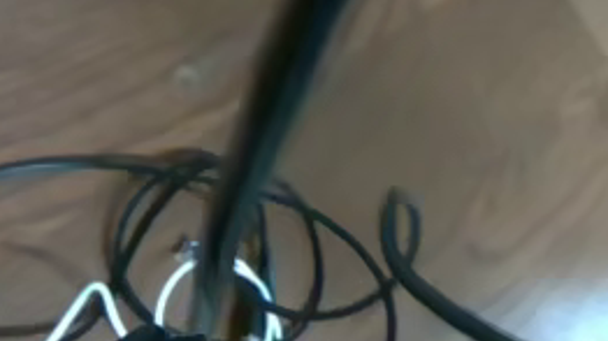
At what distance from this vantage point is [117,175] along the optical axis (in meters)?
0.470

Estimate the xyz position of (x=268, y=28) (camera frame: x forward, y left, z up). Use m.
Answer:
(0.576, 0.025, 0.106)

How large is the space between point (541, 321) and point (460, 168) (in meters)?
0.149

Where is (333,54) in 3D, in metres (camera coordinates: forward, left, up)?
(0.606, -0.024, 0.093)

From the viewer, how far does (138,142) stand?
485 mm

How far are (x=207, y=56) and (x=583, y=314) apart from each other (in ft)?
1.332

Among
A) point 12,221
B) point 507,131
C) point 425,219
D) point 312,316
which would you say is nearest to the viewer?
point 12,221

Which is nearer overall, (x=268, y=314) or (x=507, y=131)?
(x=268, y=314)

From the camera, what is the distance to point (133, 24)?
51.2 cm

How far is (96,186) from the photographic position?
46.0 centimetres

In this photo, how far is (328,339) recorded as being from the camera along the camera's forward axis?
1.671 feet

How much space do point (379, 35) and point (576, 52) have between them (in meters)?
0.316

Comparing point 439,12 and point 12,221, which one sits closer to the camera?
point 12,221

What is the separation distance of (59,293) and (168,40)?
0.179m

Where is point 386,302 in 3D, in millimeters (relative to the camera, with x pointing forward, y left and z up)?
(547, -60, -94)

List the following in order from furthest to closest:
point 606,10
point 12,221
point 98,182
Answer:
point 606,10 > point 98,182 > point 12,221

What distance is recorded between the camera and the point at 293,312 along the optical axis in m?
0.502

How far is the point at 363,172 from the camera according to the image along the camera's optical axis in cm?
57.9

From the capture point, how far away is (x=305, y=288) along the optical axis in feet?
1.682

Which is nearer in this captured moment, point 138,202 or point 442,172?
point 138,202

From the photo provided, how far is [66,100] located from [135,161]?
0.051m

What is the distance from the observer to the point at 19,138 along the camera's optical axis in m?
0.446

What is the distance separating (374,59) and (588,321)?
0.310 m
